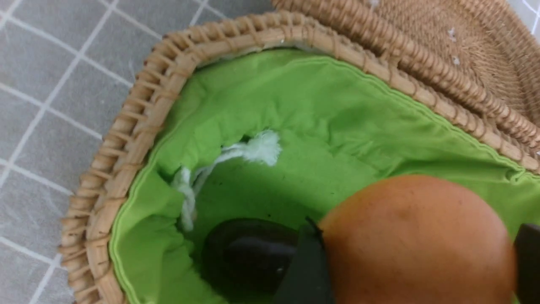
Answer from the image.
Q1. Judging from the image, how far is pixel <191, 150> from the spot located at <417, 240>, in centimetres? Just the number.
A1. 14.3

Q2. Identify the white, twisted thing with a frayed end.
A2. It is a piece of white string or cord.

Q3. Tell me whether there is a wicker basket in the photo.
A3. Yes, there is a wicker basket in view.

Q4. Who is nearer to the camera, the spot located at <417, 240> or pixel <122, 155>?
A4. spot located at <417, 240>

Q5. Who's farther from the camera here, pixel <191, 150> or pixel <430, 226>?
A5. pixel <191, 150>

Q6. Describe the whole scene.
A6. A woven wicker basket lined with bright green fabric sits on a grey surface with a pattern of pale lines. Inside it are a shiny dark purple-black object and a white cord with a frayed end, while a large rounded orange object is in the foreground between dark gripper fingers. More wickerwork is visible at the upper right.

